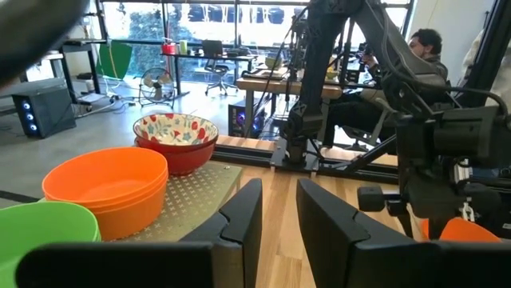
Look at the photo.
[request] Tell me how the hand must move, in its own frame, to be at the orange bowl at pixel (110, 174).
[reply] 19.4cm to the left, then 8.7cm down, then 19.3cm forward
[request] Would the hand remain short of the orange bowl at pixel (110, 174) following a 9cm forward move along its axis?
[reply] yes
